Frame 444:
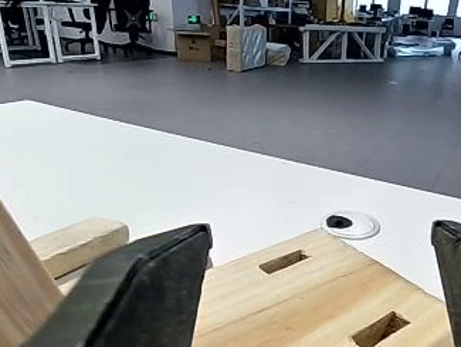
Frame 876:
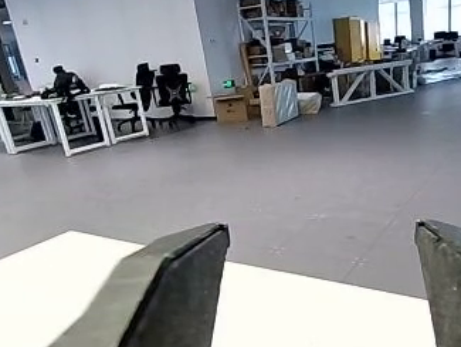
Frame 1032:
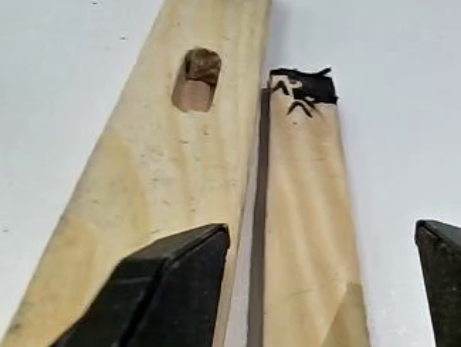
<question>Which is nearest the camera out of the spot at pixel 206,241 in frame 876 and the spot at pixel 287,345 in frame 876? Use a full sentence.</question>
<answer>Of the spot at pixel 287,345 in frame 876 and the spot at pixel 206,241 in frame 876, the one nearer the lens is the spot at pixel 206,241 in frame 876.</answer>
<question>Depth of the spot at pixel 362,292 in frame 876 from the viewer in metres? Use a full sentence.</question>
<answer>The spot at pixel 362,292 in frame 876 is at a depth of 0.417 metres.</answer>
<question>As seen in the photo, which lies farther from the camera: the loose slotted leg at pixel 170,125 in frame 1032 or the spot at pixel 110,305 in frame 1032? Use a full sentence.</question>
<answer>Of the loose slotted leg at pixel 170,125 in frame 1032 and the spot at pixel 110,305 in frame 1032, the one farther from the camera is the loose slotted leg at pixel 170,125 in frame 1032.</answer>
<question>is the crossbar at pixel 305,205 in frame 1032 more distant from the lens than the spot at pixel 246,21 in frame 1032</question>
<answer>no</answer>
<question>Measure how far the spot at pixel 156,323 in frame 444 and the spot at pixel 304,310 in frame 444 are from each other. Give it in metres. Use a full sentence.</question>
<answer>The straight-line distance between the spot at pixel 156,323 in frame 444 and the spot at pixel 304,310 in frame 444 is 0.175 metres.</answer>
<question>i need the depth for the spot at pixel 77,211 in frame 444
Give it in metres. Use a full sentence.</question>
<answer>The depth of the spot at pixel 77,211 in frame 444 is 0.430 metres.</answer>
